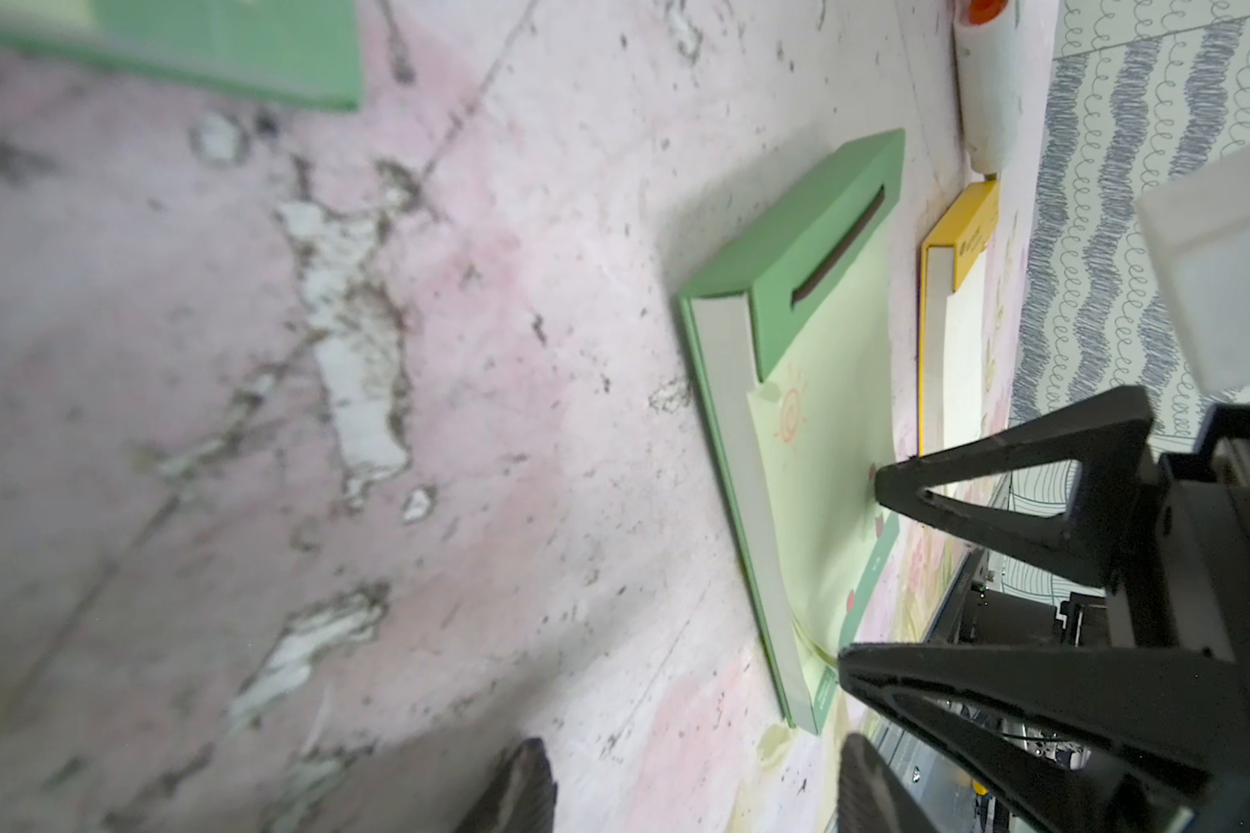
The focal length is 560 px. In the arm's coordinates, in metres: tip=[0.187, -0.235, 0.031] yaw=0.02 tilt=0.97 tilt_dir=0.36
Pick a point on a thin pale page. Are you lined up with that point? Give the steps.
Thin pale page: at (824, 402)
Going straight down, the gripper lands at: (596, 718)
Error right in the picture ≈ 0.069 m
Error up in the picture ≈ 0.052 m
Picture right, in the arm's axes = (cos(yaw), sin(yaw)) = (cos(0.02), sin(0.02)) = (1.000, 0.020)
Picture up, in the arm's axes = (-sin(yaw), cos(yaw)) = (-0.020, 1.000)
Move = error right · picture right + error up · picture up = 0.069 · (1.000, 0.020) + 0.052 · (-0.020, 1.000) = (0.068, 0.053) m
New position = tip + move = (0.187, -0.235) + (0.068, 0.053) = (0.255, -0.182) m
Length of the move = √(0.068² + 0.053²) = 0.086 m
Lined up (within 0.02 m)? 0.086 ≥ 0.02, so no
